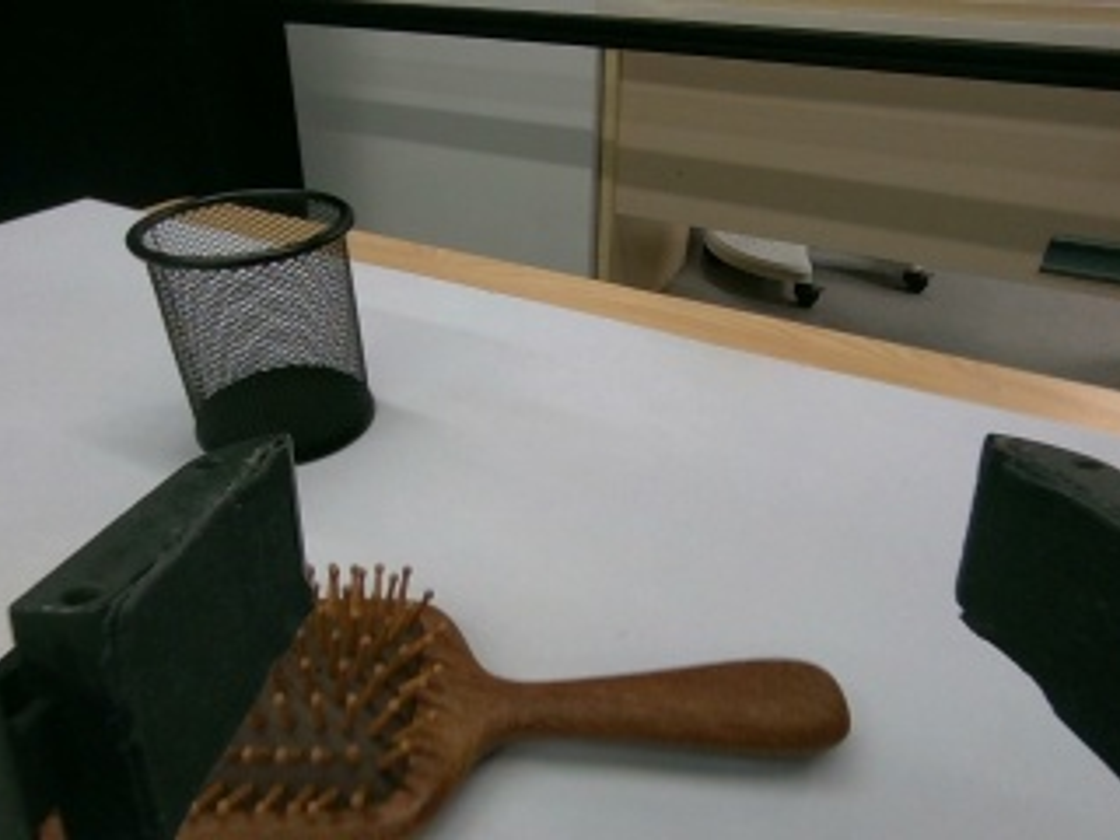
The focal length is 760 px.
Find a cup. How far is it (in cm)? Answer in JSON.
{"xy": [267, 316], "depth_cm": 30.3}
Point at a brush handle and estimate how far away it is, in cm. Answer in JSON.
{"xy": [761, 708], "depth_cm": 21.7}
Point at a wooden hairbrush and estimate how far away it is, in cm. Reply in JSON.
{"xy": [379, 712], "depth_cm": 20.8}
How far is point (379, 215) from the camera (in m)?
1.813
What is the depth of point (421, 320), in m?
0.459
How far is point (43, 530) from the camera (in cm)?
29.8
